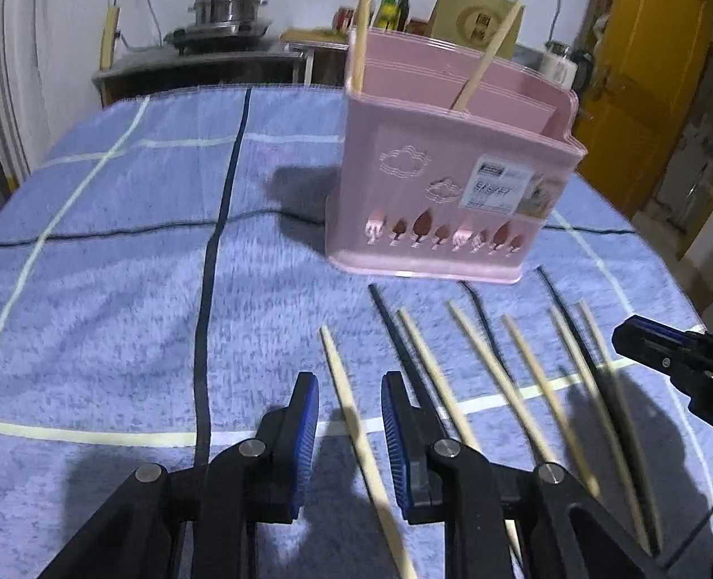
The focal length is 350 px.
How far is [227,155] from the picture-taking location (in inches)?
11.80

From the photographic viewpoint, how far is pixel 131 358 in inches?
5.89

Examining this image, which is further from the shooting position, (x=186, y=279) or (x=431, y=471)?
(x=186, y=279)

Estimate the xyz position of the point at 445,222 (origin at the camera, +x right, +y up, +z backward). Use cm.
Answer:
(5.4, 4.0, -20.1)

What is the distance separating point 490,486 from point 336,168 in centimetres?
29.4

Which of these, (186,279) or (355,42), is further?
(186,279)

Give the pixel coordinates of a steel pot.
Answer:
(228, 4)

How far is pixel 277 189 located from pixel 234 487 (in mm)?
242

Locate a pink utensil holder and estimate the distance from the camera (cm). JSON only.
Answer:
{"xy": [447, 170], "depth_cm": 17.3}

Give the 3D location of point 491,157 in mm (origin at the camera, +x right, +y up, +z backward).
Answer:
(72, 71, -166)

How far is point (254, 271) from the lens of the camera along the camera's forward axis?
19.9 cm

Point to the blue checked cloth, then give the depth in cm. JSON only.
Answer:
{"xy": [104, 293], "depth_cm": 17.0}

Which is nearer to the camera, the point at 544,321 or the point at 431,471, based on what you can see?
the point at 431,471

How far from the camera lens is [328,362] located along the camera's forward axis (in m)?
0.170

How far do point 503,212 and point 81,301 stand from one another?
10.50 inches

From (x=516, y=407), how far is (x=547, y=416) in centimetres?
2.3

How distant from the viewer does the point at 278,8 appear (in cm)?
105.3

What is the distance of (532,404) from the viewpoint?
0.168 metres

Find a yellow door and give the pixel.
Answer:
(638, 86)

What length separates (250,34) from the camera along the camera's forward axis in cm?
81.5

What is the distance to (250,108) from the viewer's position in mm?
390
